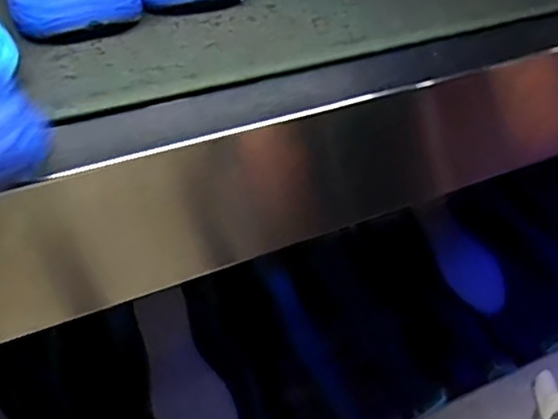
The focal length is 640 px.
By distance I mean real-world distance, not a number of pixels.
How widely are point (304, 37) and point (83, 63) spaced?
139 mm

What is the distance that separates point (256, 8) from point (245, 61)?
85 millimetres

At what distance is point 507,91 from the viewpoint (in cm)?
78.7

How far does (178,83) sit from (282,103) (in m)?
0.069

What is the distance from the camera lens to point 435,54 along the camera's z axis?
39.0 centimetres

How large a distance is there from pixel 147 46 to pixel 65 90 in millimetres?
66

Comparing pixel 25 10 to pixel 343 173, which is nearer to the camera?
pixel 25 10

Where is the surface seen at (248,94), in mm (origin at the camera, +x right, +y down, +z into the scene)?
(-17, -65, 355)

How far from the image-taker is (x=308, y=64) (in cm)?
38.8

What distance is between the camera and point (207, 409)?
0.708 m

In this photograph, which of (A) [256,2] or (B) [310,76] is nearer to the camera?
(B) [310,76]

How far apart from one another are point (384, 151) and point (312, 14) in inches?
15.92

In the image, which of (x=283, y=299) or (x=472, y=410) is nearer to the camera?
(x=472, y=410)

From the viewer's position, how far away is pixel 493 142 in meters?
0.823

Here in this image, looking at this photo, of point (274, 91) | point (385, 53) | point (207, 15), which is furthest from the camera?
point (207, 15)

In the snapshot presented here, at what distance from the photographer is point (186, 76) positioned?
37.8 cm

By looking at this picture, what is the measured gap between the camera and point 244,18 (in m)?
0.444

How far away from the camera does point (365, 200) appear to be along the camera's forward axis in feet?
2.793

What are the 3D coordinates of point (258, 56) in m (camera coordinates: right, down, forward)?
(-0.013, -0.097, 0.397)

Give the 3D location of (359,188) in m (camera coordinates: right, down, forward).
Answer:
(0.109, -0.029, 0.846)

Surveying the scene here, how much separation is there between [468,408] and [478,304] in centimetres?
19.8

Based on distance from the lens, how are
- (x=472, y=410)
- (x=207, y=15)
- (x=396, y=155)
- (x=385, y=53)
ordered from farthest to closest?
1. (x=396, y=155)
2. (x=472, y=410)
3. (x=207, y=15)
4. (x=385, y=53)

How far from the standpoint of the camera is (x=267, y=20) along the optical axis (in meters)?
0.440
